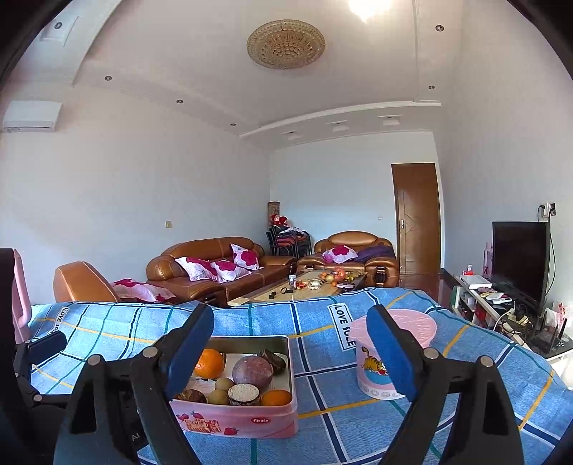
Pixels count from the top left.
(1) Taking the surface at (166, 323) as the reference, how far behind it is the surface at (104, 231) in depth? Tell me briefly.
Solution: Estimated 1.43 m.
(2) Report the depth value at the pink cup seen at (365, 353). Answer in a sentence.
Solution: It's 0.21 m away.
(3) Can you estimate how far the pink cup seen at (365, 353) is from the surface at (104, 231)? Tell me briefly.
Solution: Estimated: 2.64 m.
